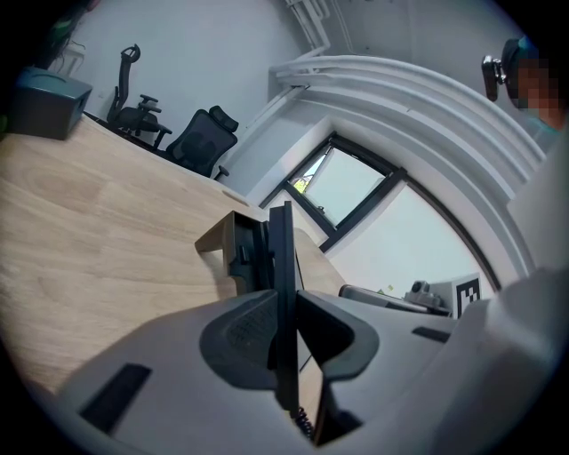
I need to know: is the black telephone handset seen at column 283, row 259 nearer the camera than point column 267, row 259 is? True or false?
True.

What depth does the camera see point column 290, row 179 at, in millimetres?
Depth: 1499 mm.

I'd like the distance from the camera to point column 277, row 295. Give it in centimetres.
Roughly 9.5 cm from the viewpoint.

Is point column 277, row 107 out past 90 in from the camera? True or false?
False.

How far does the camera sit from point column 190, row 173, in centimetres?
Looks like 30.3 cm.

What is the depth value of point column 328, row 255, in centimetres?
Maybe 116.2 cm.

